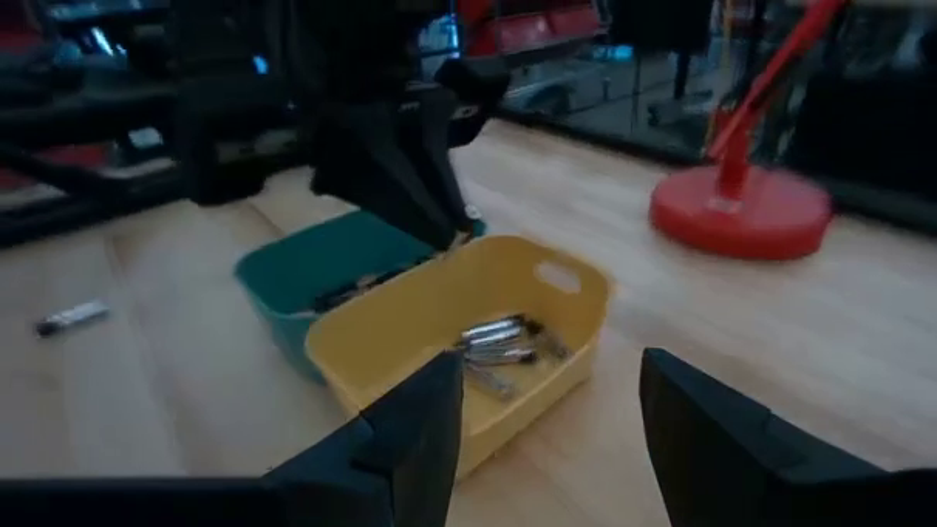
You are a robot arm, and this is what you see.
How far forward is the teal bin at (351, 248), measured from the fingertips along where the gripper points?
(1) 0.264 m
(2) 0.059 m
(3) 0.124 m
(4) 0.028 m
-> 1
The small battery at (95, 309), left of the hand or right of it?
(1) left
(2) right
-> 1
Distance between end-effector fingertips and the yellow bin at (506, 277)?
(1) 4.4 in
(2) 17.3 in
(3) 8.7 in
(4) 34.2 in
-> 3
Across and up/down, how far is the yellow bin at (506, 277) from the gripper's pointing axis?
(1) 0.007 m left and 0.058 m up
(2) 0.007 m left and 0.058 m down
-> 2
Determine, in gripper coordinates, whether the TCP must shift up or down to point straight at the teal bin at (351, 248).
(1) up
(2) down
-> 2
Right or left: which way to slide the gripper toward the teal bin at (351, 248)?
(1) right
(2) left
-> 2
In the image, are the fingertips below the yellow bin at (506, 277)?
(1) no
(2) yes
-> 2
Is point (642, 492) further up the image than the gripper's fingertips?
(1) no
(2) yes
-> 1
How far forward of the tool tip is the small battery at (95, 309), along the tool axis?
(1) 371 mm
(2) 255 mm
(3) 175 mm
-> 2
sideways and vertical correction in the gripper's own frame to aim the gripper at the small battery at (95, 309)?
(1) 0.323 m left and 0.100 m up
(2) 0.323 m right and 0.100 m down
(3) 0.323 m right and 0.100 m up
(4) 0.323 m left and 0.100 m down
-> 4
